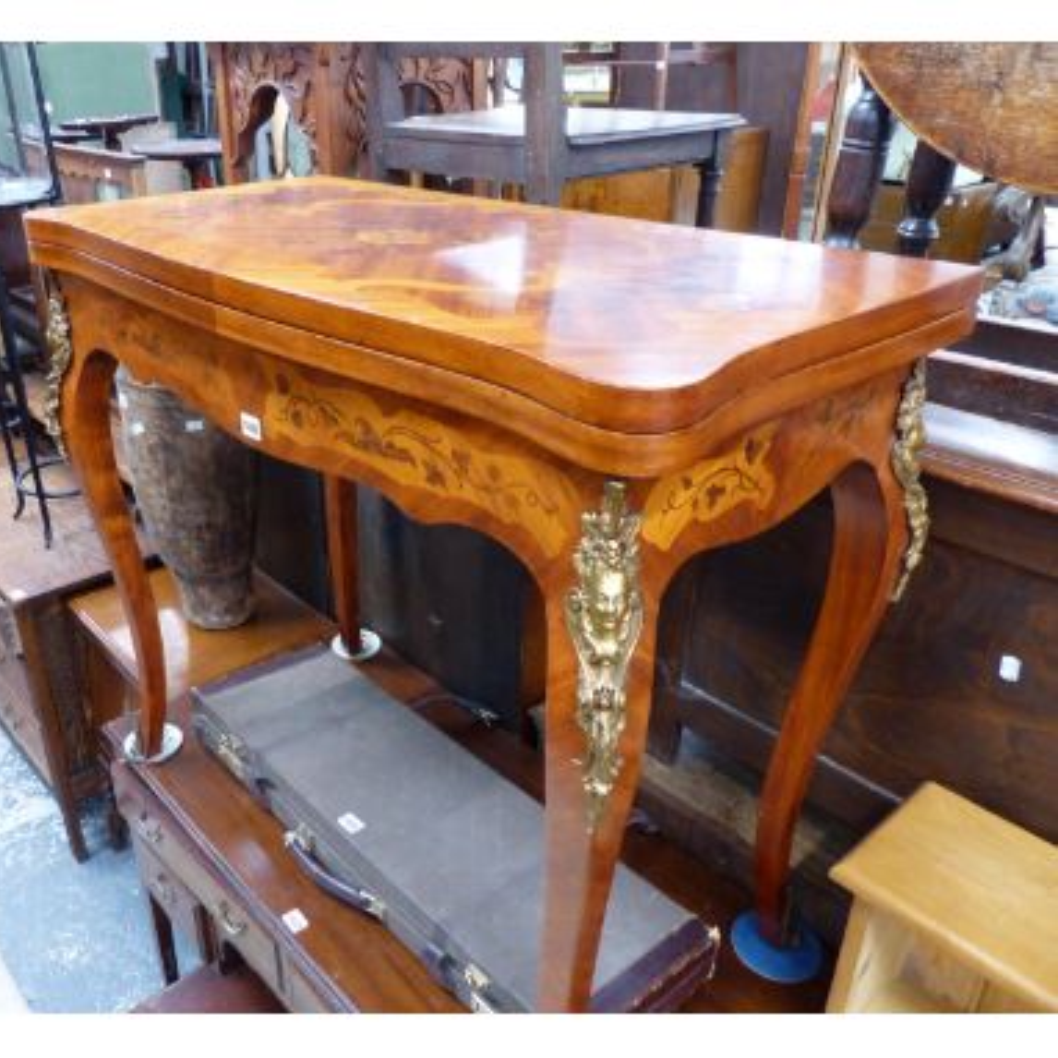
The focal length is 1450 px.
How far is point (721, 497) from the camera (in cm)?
125.7
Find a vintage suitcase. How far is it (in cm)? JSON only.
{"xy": [427, 837], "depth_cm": 176.1}
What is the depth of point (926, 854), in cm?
143.6
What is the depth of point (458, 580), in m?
2.15
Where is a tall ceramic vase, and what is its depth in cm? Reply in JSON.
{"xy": [192, 499], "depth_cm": 230.7}
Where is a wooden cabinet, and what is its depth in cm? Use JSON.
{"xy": [6, 607], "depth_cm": 243.4}
